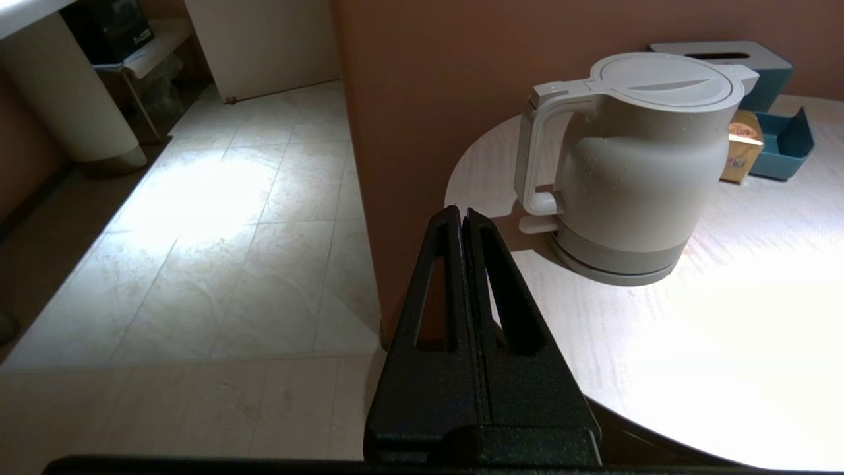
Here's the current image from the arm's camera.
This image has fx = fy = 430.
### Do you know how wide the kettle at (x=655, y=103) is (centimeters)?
18.4 cm wide.

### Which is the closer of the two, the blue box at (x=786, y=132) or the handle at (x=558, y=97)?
The handle is closest.

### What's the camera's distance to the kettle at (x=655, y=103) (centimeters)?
Depth: 34.0 cm.

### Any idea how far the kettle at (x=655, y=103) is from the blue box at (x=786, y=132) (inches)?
~15.8 in

